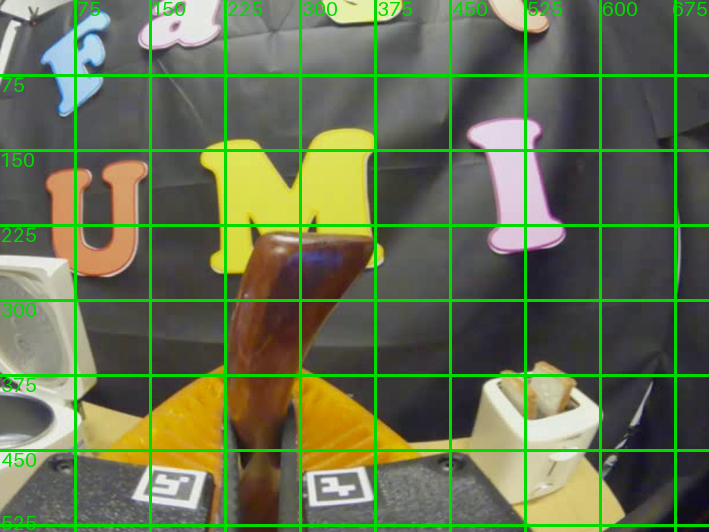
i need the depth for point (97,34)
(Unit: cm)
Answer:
68.9 cm.
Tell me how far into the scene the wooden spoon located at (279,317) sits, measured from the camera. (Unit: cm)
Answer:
8.7 cm.
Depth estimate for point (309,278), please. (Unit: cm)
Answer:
8.5 cm.
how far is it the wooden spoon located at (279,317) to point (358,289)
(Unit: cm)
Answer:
64.7 cm.
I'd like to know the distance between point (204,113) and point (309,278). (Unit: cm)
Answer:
79.7 cm.
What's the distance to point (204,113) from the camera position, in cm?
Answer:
71.4 cm.
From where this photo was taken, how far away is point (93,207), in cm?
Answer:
71.7 cm.
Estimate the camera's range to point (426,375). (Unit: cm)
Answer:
74.1 cm.
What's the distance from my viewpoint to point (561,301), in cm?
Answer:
72.8 cm.
